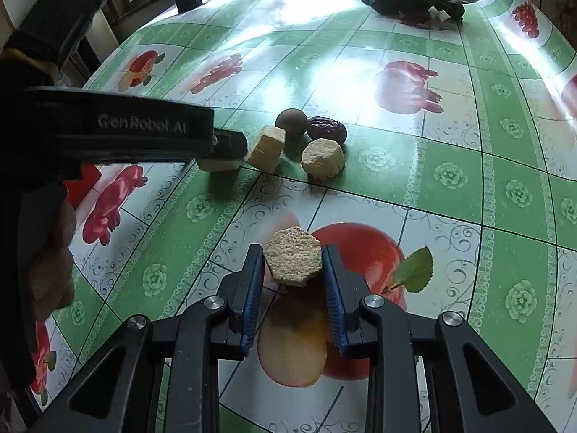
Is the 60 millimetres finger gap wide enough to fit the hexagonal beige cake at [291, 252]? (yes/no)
yes

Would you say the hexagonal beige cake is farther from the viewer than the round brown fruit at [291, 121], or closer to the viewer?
closer

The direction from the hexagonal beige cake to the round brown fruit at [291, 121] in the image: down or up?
up

